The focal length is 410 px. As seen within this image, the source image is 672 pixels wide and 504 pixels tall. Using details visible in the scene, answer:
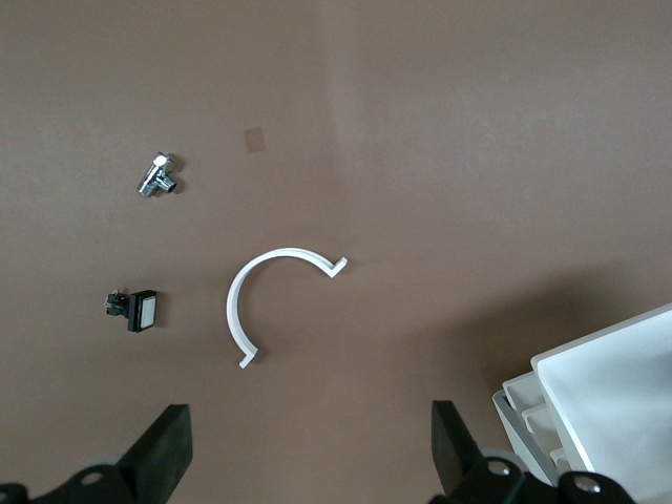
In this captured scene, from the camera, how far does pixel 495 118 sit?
0.50 metres

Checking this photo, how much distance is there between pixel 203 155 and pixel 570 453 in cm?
49.9

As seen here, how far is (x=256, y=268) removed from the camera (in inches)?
21.12

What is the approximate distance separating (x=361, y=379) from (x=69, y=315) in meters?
0.41

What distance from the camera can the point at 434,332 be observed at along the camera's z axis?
54.1 centimetres

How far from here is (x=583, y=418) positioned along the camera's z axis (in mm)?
334

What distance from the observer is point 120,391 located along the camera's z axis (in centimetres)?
56.6

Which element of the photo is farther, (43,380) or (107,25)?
(43,380)

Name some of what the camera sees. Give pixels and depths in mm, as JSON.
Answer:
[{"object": "white curved strip", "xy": [233, 299], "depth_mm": 531}]

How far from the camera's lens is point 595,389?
332 mm

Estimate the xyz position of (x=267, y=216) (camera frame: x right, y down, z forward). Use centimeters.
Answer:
(-9.3, -5.1, 52.7)

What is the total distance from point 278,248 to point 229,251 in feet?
0.21

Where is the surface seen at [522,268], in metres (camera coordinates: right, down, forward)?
(0.237, 0.015, 0.526)

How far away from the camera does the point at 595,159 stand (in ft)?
1.65

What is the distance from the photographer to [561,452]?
0.41m

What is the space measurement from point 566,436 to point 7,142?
705mm

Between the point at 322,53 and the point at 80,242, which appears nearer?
the point at 322,53

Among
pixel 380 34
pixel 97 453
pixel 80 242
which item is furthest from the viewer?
pixel 97 453
